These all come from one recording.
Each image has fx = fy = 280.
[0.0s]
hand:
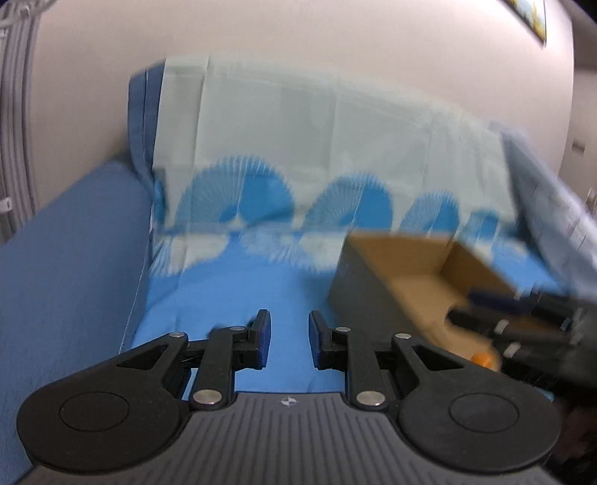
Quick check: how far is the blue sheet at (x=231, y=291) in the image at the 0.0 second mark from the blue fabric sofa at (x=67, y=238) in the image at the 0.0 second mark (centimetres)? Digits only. 28.4
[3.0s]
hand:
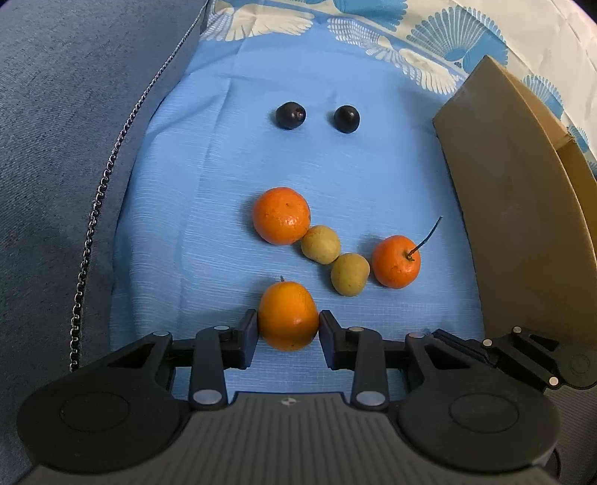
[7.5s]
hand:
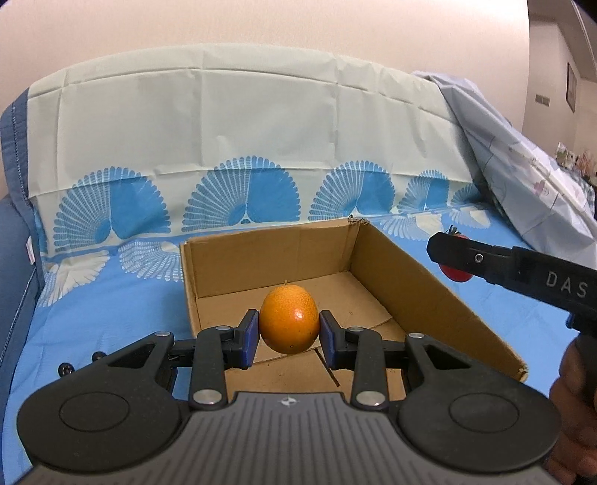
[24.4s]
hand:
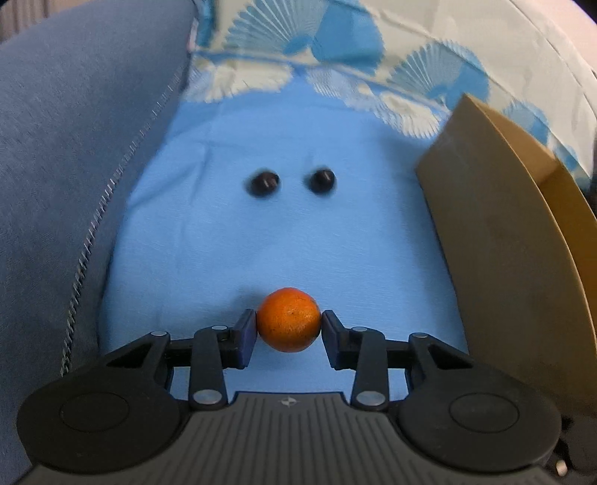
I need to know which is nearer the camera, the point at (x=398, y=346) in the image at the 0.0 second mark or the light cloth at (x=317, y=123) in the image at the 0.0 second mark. point at (x=398, y=346) in the image at the 0.0 second mark
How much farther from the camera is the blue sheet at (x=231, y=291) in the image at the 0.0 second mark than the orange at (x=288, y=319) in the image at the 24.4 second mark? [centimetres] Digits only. 33.2
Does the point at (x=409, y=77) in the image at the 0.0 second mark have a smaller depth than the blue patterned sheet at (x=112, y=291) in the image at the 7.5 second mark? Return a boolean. False
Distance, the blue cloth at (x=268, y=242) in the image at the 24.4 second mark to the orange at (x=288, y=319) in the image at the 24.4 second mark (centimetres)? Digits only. 10.6
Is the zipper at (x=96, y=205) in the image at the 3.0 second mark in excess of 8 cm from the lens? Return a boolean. True
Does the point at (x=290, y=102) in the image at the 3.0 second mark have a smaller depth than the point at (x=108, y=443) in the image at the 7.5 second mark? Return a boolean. False
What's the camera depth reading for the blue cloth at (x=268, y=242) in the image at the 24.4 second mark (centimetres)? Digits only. 23.2
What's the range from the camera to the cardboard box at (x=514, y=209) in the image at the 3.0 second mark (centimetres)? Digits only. 19.4
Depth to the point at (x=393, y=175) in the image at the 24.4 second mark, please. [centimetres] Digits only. 32.2
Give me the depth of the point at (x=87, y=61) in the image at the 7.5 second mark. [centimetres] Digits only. 35.7
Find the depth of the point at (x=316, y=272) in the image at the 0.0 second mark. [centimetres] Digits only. 55.7
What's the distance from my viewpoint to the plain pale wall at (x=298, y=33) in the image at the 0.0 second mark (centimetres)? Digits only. 61.1
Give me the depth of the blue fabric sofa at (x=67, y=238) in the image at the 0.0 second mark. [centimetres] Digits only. 25.2
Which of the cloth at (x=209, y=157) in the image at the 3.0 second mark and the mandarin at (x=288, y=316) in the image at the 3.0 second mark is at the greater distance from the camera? cloth
